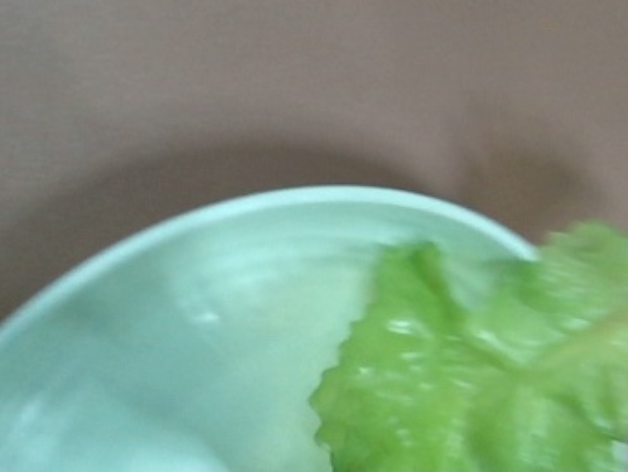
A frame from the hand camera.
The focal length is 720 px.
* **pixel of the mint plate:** (89,437)
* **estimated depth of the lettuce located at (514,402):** 0.156 m
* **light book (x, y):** light book not visible
